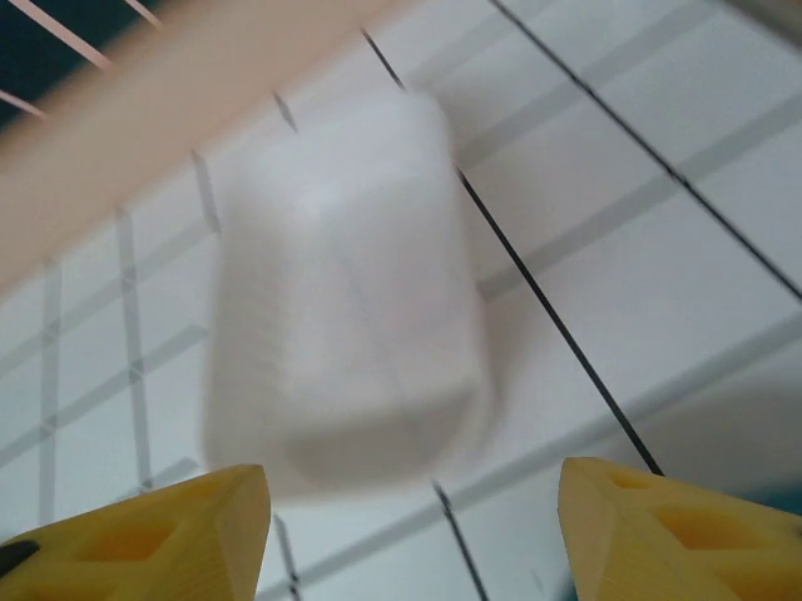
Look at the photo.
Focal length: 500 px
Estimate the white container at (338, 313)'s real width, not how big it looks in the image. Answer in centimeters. 16.0 centimeters
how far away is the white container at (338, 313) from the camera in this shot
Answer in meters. 0.338 meters
